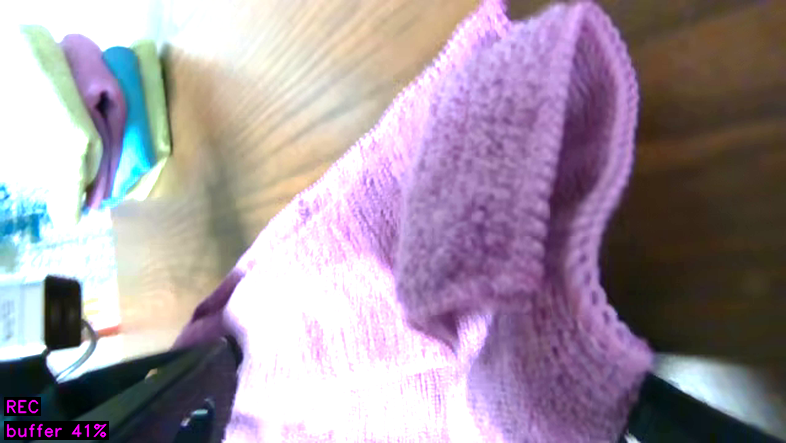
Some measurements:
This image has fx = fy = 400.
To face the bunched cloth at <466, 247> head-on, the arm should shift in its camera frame up.
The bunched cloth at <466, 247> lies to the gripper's right.
